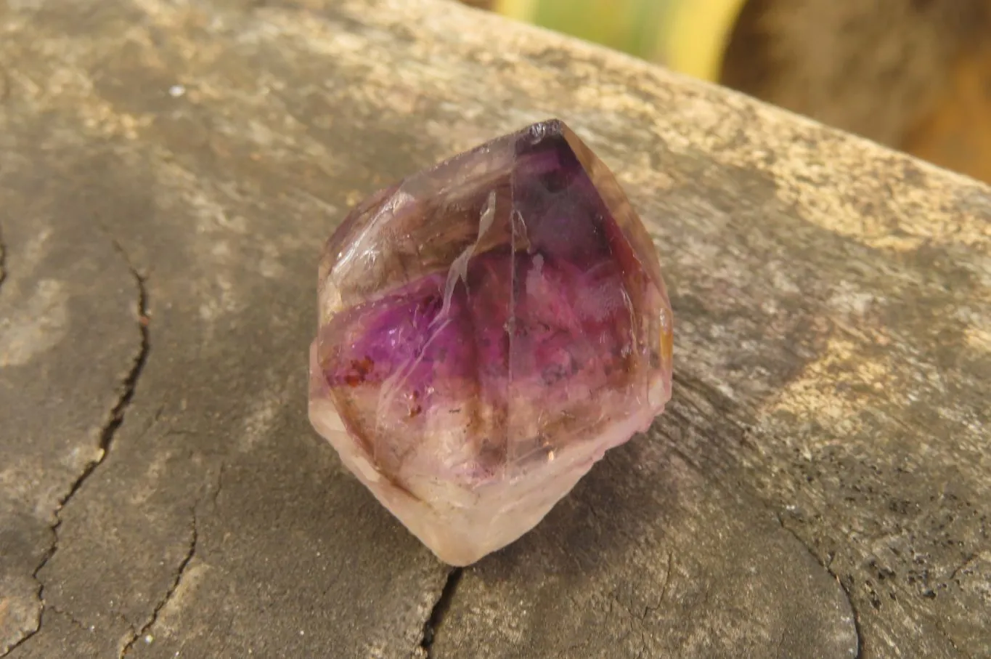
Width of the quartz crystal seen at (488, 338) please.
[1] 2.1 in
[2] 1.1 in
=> 2
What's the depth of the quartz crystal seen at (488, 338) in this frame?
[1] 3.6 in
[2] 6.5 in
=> 1
